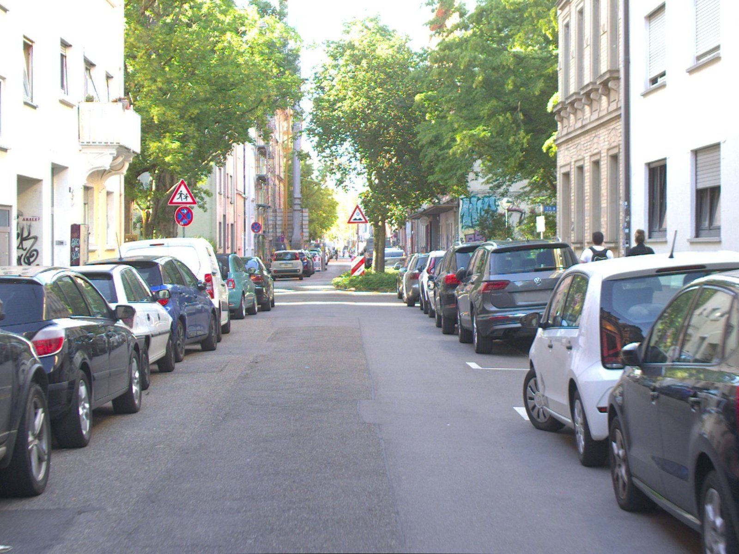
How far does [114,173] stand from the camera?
135 feet

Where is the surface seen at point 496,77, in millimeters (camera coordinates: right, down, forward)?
(3693, -5782, 46175)

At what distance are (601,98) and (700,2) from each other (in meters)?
9.88

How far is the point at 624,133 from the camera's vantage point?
33.4m

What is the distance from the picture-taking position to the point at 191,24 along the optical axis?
56.0m

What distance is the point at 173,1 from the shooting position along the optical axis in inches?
2206

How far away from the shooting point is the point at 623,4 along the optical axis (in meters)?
33.5

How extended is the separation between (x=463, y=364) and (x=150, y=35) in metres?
32.9

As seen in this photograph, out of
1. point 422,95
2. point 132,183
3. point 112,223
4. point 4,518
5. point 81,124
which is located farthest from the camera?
point 422,95

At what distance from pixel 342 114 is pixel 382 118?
200cm

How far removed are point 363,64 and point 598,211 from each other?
23.7 meters

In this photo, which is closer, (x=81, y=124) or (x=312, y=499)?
(x=312, y=499)

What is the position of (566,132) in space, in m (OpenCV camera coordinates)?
(5.79, -4.23, 46.60)

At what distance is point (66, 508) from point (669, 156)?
20763 millimetres

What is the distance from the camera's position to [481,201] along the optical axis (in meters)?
77.1

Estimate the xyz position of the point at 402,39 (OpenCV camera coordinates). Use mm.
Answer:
(1239, -8726, 58517)

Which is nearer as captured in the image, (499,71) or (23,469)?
(23,469)

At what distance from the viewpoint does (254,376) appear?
1857 cm

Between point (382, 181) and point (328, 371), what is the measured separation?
4548 centimetres

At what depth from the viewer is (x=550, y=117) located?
156 feet

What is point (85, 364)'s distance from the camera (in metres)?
12.0

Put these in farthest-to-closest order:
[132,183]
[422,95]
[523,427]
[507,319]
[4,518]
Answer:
[422,95] → [132,183] → [507,319] → [523,427] → [4,518]

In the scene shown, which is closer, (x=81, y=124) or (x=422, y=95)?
(x=81, y=124)
